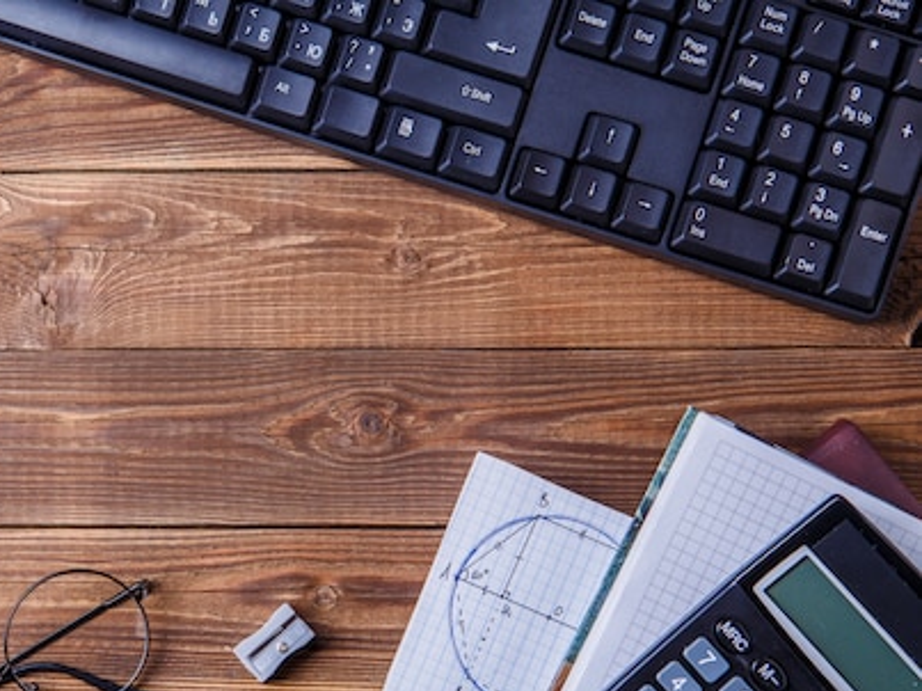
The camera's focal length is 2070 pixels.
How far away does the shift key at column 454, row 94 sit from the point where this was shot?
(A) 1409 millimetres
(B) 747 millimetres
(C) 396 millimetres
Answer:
B
